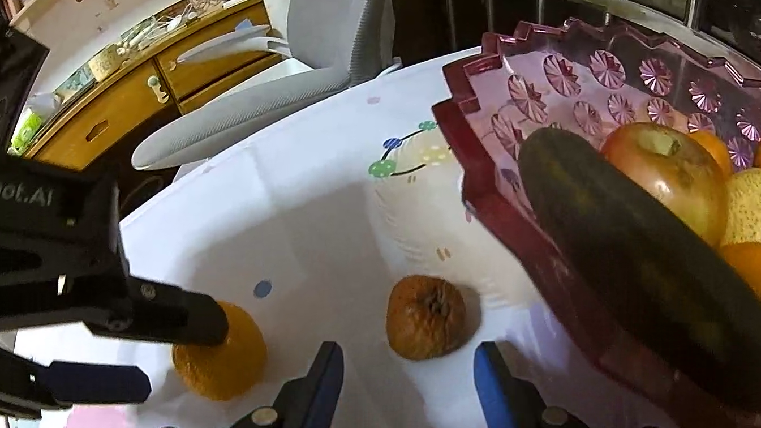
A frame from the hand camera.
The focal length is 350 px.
Query: In top-left-origin pixel coordinates, would checking whether the y of the long dark fruit located at (650, 278) exceeds the y of the apple return true?
Result: yes
Query: Were the photo printed and hung upside down on a wall, which of the long dark fruit located at (650, 278) or the apple would be seen nearer the ceiling?
Result: the long dark fruit
Query: Towing the apple and the long dark fruit located at (650, 278) away from the lens together, is the apple the trailing one?
Result: no
Query: From the camera's view, which side of the apple should you push, right or left, to slide it away from the wrinkled brownish fruit located at (427, 317)?
Result: left
Query: Setting something down next to the wrinkled brownish fruit located at (427, 317) but not between the long dark fruit located at (650, 278) and the wrinkled brownish fruit located at (427, 317), which side of the wrinkled brownish fruit located at (427, 317) should it go, left or right?
Result: left
